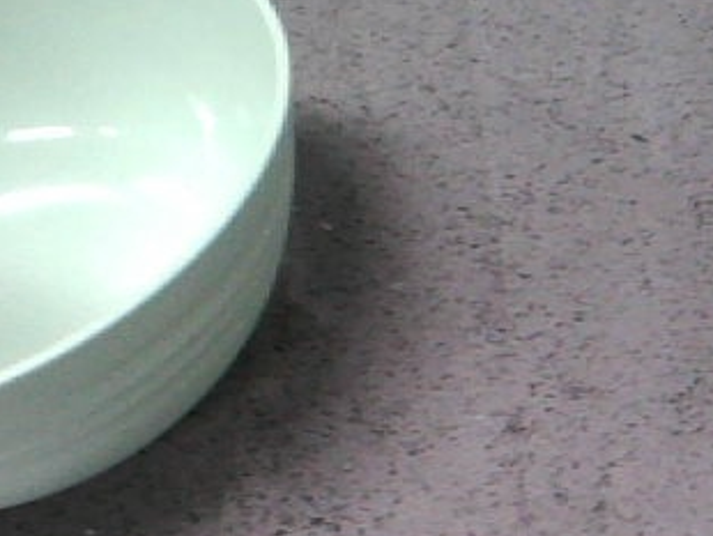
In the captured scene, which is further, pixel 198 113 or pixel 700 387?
pixel 198 113

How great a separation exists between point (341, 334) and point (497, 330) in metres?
0.05

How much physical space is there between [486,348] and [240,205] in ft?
0.36

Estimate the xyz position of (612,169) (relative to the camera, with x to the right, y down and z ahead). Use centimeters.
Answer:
(8.9, -3.5, 39.0)

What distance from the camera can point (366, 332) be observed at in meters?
0.36

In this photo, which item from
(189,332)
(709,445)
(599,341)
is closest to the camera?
(189,332)

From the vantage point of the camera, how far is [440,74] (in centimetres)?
43.8

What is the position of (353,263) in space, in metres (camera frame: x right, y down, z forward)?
(-0.001, -0.001, 0.379)

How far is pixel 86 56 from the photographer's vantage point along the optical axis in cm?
38.9

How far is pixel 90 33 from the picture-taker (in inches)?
15.12

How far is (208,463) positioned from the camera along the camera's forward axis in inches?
13.15

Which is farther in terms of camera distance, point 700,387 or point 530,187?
point 530,187

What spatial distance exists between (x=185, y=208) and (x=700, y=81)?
0.632 ft

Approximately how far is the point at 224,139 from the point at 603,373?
5.58 inches

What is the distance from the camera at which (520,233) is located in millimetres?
376

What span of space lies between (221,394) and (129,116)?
106mm

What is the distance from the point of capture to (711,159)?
0.39 metres

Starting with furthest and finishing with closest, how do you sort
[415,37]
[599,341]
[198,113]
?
1. [415,37]
2. [198,113]
3. [599,341]

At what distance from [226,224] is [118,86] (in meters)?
0.15

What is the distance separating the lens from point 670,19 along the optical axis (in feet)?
1.45

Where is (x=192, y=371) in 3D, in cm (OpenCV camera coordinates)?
(-4.1, 2.6, 28.6)

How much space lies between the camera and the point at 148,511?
1.069 ft
